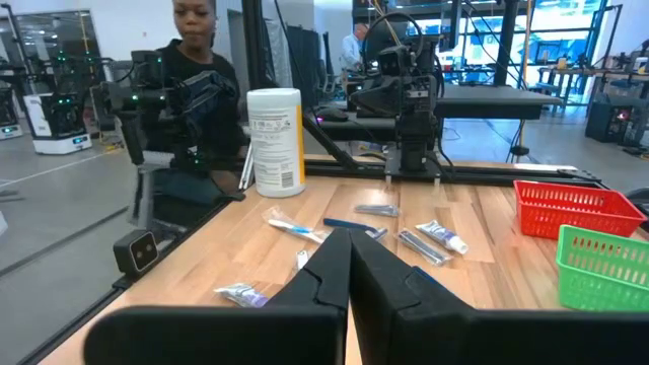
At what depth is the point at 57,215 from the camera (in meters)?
2.750

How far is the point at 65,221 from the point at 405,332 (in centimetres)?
332.3

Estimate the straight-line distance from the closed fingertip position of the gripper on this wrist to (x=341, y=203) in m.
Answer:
0.541

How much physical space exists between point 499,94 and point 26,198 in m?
3.957

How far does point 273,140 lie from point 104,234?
2.430m

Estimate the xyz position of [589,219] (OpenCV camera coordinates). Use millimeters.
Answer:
(384, 51, 470)

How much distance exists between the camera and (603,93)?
3882 millimetres

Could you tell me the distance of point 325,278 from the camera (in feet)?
0.228

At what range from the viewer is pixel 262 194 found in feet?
2.278

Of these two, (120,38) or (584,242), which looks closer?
(584,242)

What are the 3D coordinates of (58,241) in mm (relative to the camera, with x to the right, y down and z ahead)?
(-1897, 414, 2343)

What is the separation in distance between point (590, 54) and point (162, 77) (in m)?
5.101

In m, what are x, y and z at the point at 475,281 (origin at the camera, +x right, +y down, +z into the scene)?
(0.193, 0.123, 0.417)

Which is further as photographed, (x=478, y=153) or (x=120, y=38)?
(x=120, y=38)

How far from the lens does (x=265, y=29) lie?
0.735 metres

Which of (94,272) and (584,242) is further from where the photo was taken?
(94,272)

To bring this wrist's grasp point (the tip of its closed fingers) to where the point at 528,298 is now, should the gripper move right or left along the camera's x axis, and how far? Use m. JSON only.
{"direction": "right", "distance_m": 0.232}

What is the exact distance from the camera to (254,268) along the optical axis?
454mm

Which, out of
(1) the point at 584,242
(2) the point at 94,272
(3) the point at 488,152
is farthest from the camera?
(3) the point at 488,152

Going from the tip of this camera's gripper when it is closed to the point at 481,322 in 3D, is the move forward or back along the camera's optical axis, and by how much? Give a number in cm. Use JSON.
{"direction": "back", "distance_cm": 7.4}

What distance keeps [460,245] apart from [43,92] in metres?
5.072

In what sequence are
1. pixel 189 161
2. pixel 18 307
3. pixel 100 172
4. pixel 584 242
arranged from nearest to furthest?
1. pixel 584 242
2. pixel 189 161
3. pixel 18 307
4. pixel 100 172

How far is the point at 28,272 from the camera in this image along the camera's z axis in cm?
202.7

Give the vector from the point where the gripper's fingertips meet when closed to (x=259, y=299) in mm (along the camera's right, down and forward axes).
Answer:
(-80, 108, 252)

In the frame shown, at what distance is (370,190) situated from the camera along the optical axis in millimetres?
708

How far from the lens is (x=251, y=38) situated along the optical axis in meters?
0.726

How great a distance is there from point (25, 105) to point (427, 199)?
5004mm
